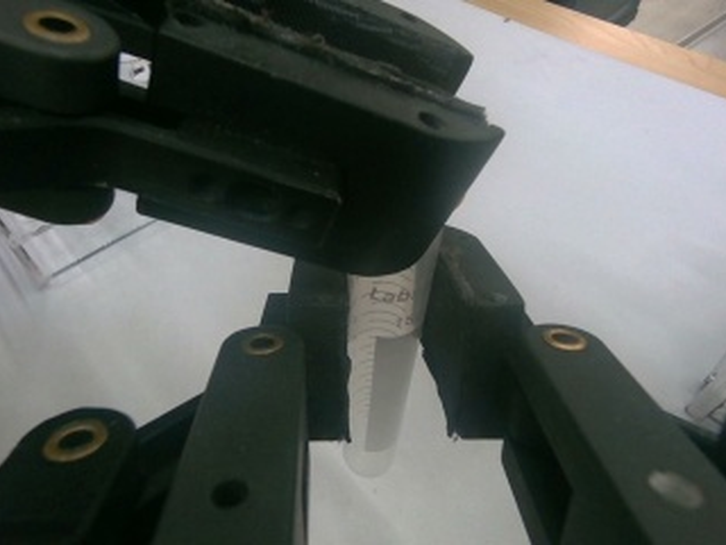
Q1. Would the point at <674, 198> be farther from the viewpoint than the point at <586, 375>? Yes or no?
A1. yes

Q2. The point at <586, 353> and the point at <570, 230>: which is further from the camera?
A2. the point at <570, 230>

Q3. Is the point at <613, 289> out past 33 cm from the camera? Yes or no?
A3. no

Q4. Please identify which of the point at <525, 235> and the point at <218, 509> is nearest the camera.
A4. the point at <218, 509>

